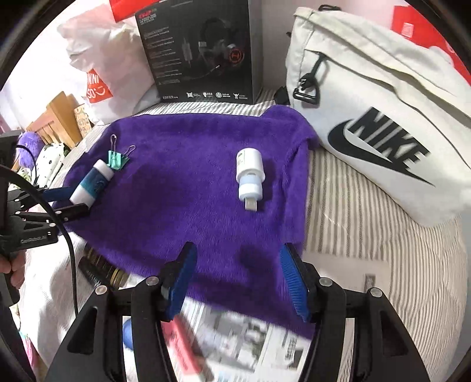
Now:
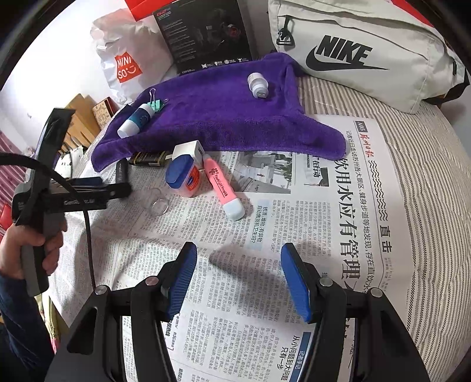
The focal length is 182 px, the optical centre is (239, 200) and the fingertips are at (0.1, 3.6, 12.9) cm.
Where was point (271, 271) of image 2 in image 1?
out of view
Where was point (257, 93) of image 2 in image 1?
[245, 198]
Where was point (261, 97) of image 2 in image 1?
[250, 209]
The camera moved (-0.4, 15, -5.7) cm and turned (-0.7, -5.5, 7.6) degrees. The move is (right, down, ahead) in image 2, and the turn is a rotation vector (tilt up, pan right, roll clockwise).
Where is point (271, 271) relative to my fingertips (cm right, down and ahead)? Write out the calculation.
In image 1: out of view, so can't triangulate
Depth ≈ 12.0 cm
Right of the camera ≈ 2.3 cm
Down from the camera ≈ 5.1 cm
From the fingertips = (right, down, depth) - fingertips = (2.3, 5.1, 12.0) - (0.1, 3.6, 12.9) = (2.2, 1.5, -0.9) cm
Is that point where the fingertips would close? maybe
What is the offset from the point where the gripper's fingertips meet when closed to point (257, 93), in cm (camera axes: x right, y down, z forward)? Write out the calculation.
In image 1: (245, 198)
Lens distortion: too large to triangulate
Depth ≈ 22.9 cm
Right of the camera ≈ 2.6 cm
Down from the camera ≈ -15.5 cm
From the fingertips = (right, down, depth) - fingertips = (2.6, -15.5, 22.9) - (0.1, 3.6, 12.9) = (2.5, -19.1, 10.0) cm
Is that point where the fingertips would close? no
